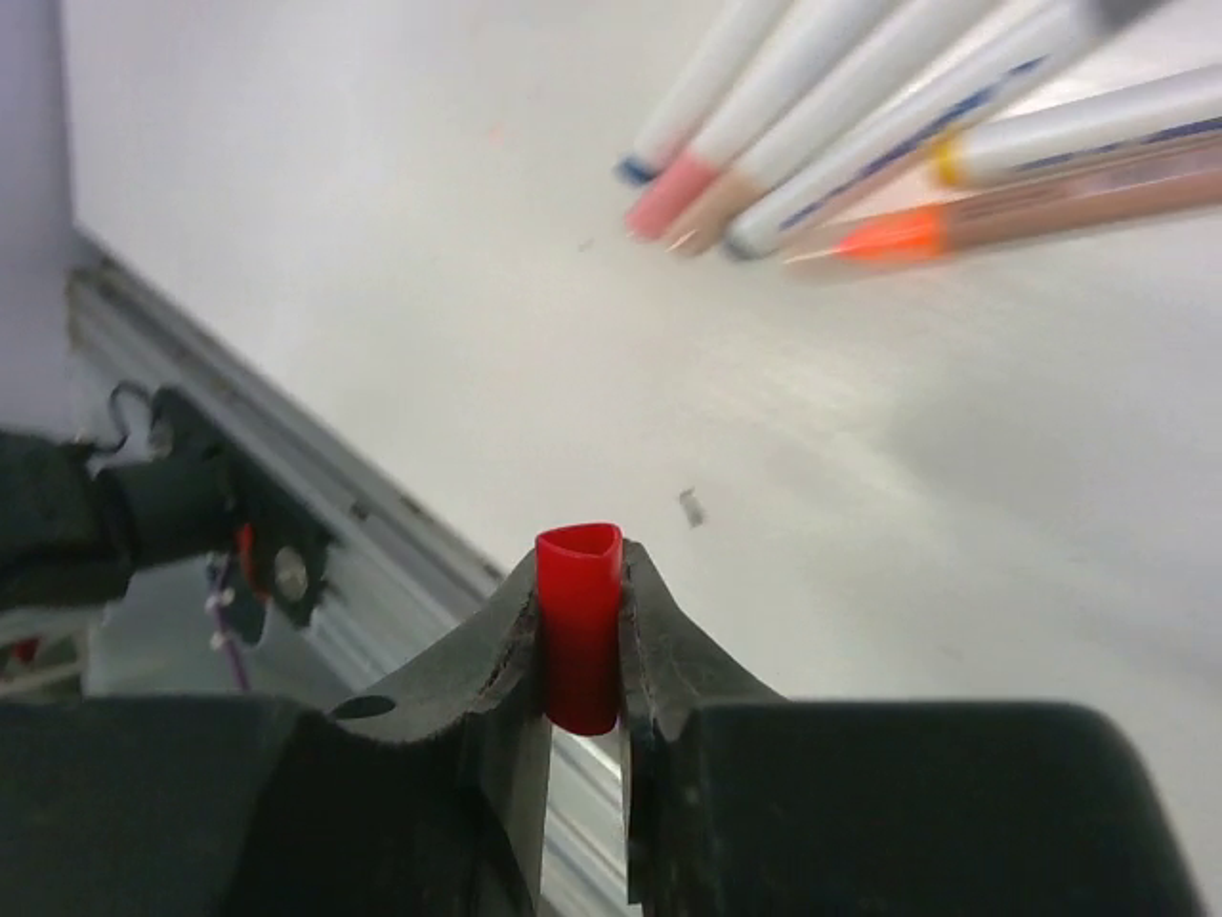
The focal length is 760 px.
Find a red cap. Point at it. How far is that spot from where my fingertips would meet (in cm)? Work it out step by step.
Where the fingertips would meet: pixel (588, 561), depth ≈ 14.9 cm
Red cap: pixel (579, 621), depth ≈ 11.0 cm
Ahead = object depth − fingertip depth = 11.0 − 14.9 = -3.9 cm
Right of the fingertips ≈ 0.0 cm
Down from the fingertips ≈ 0.4 cm
Total distance = √(ahead² + right² + down²) = √((-3.9)² + 0.0² + 0.4²) = 3.9 cm
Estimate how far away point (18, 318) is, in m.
0.581
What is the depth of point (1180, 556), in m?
0.157
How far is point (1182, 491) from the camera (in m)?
0.155
